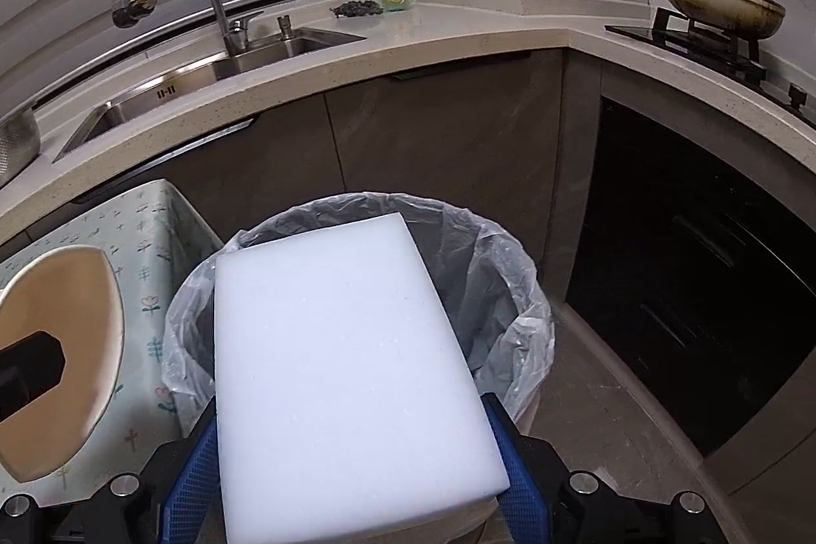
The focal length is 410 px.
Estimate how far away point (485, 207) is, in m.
0.815
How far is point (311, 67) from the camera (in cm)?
49.8
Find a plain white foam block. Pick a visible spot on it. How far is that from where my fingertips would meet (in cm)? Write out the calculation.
Where the fingertips would meet: pixel (357, 412), depth: about 12.9 cm
Plain white foam block: pixel (353, 426), depth: about 9.5 cm
Ahead = object depth - fingertip depth = 9.5 - 12.9 = -3.4 cm
Right of the fingertips: about -0.1 cm
Down from the fingertips: about -0.6 cm
Distance = sqrt(ahead^2 + right^2 + down^2) = sqrt((-3.4)^2 + (-0.1)^2 + (-0.6)^2) = 3.5 cm
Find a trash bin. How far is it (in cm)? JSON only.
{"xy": [484, 275], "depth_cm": 30.1}
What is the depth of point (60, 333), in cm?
13.5
